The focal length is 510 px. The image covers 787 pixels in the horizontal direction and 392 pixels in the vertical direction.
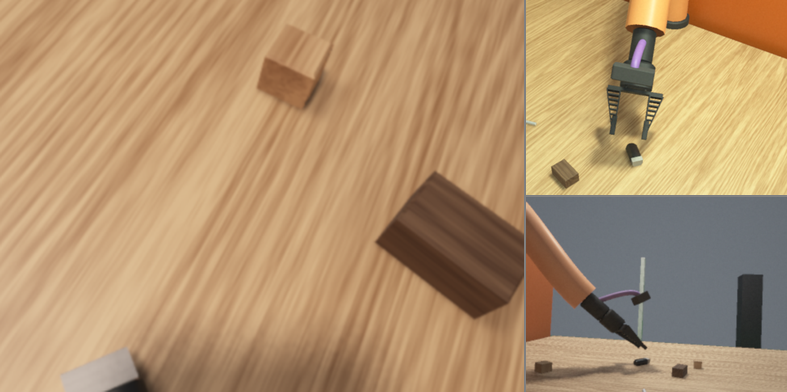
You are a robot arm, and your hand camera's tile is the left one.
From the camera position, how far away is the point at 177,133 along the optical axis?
0.657ft

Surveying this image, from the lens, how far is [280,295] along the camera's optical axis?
0.18 m

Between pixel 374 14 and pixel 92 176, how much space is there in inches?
6.15

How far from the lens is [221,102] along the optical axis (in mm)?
211

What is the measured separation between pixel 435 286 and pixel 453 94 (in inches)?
3.76

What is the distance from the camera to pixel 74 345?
15.6 centimetres

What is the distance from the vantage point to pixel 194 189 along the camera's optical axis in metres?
0.19

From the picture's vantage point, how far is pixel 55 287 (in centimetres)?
16.3

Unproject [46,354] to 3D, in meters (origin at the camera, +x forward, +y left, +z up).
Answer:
(0.153, 0.066, -0.049)

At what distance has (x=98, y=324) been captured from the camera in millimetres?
160

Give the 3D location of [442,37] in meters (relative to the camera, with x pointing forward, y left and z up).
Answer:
(0.253, -0.085, 0.076)

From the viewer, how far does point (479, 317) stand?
18.7cm

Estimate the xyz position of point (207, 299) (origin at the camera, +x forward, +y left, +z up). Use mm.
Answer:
(171, 18, -35)

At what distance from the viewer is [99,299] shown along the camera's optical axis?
0.16 metres
